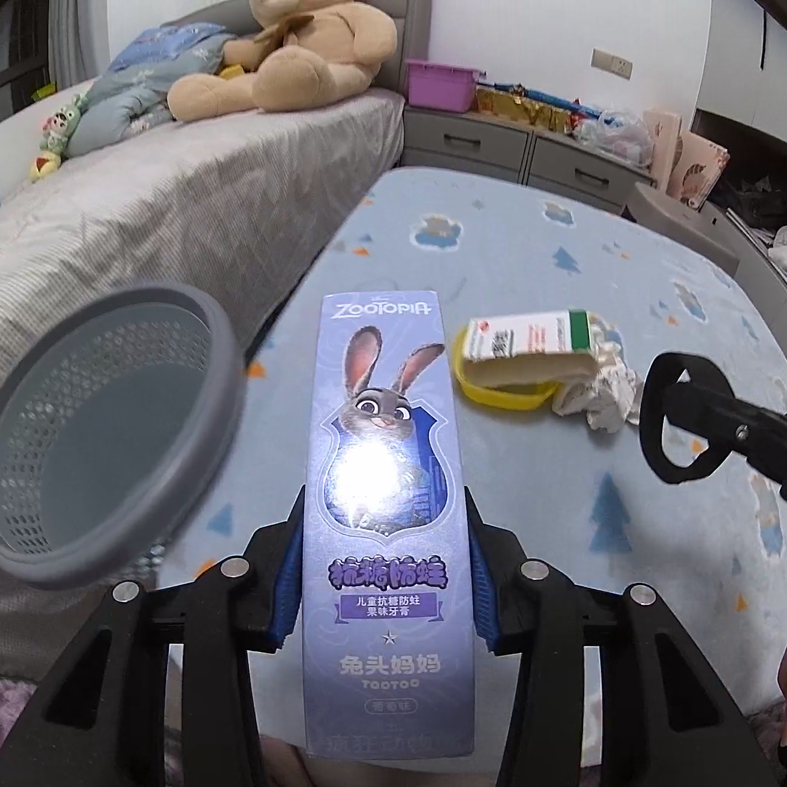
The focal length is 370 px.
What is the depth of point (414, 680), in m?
0.07
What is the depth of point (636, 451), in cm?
21.5
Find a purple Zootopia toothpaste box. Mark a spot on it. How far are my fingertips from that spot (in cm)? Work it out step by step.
Where the fingertips would meet: pixel (383, 510), depth: about 13.1 cm
Purple Zootopia toothpaste box: pixel (387, 597), depth: about 8.4 cm
Ahead = object depth - fingertip depth = 8.4 - 13.1 = -4.7 cm
Right of the fingertips: about 0.1 cm
Down from the fingertips: about 1.0 cm
Straight-line distance = sqrt(ahead^2 + right^2 + down^2) = sqrt((-4.7)^2 + 0.1^2 + 1.0^2) = 4.8 cm
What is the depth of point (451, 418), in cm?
10.7
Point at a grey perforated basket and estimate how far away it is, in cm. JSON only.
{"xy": [101, 441], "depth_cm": 32.7}
